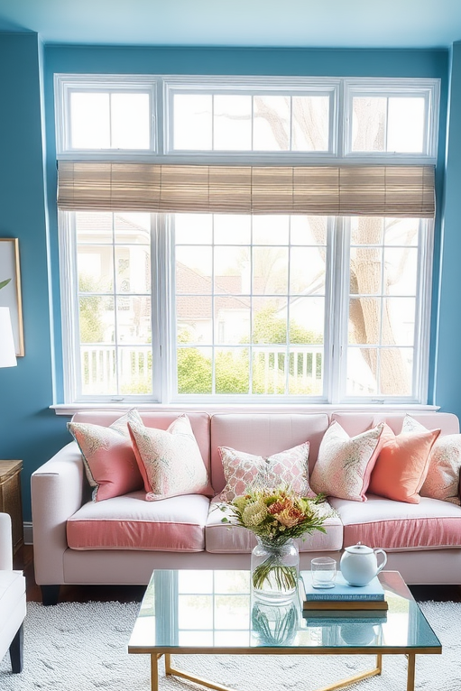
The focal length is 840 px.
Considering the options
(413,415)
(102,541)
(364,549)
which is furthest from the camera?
(413,415)

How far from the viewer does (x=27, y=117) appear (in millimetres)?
5039

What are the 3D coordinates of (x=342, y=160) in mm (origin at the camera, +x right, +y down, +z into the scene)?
(666, -1073, 5125)

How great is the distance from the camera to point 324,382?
17.0ft

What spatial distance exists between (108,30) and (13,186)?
3.29 feet

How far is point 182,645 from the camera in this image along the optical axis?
242cm

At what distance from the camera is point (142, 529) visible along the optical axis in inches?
152

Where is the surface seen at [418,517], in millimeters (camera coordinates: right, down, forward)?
(890, 813, 3864)

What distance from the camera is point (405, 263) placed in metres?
5.16

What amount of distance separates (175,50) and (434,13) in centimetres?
149

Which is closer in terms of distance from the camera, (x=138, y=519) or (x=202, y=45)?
(x=138, y=519)

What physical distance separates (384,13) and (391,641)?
336 centimetres

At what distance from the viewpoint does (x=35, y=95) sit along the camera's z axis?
5027 millimetres

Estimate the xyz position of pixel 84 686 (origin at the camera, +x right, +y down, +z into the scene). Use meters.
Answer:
(-0.55, 1.28, 3.03)

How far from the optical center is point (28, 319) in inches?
199

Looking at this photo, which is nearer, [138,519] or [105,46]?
[138,519]

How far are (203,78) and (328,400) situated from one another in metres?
2.02

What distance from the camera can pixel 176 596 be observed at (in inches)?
114

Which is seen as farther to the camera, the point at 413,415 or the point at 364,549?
the point at 413,415

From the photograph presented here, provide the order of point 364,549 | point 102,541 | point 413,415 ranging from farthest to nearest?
point 413,415
point 102,541
point 364,549

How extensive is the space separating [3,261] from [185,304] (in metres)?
1.08

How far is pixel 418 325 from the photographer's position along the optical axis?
16.8ft

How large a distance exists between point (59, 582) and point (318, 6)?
3124mm
